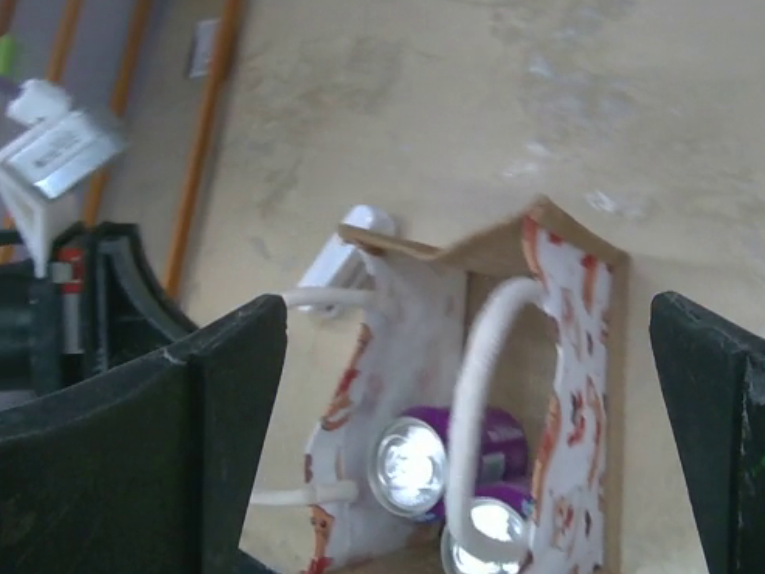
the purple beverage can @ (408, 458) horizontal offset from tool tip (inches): left 1.4
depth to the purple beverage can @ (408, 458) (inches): 13.7
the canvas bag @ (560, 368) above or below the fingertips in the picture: below
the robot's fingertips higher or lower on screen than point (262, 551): higher
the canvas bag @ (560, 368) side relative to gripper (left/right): right
